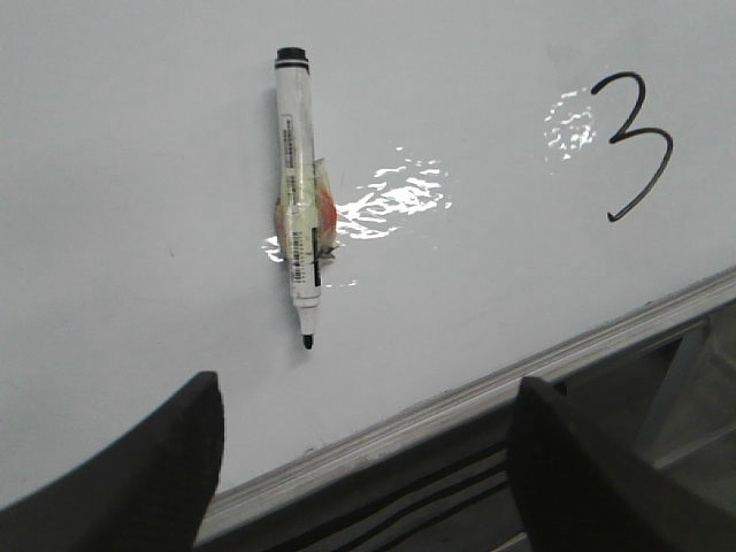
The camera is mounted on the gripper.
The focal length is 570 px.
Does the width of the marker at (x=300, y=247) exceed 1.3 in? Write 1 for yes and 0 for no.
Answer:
0
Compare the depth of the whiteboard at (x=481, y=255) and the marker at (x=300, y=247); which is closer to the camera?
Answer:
marker
